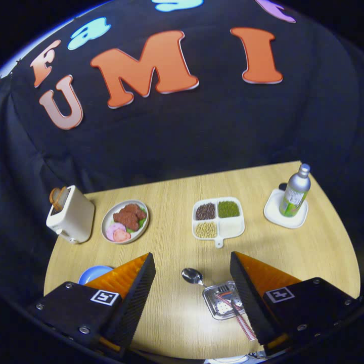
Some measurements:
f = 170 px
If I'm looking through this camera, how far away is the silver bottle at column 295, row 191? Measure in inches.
Approx. 12.4 inches
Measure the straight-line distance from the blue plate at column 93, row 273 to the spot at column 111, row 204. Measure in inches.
Approx. 13.8 inches
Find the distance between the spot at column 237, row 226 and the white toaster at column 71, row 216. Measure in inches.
Approx. 22.1 inches
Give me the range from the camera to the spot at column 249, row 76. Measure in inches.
Approx. 15.2 inches
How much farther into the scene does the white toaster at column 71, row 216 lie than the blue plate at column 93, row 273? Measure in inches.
Approx. 3.8 inches
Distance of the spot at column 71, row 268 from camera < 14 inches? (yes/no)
No
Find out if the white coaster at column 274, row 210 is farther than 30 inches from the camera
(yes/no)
No
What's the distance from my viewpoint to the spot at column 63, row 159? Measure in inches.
Approx. 31.2 inches
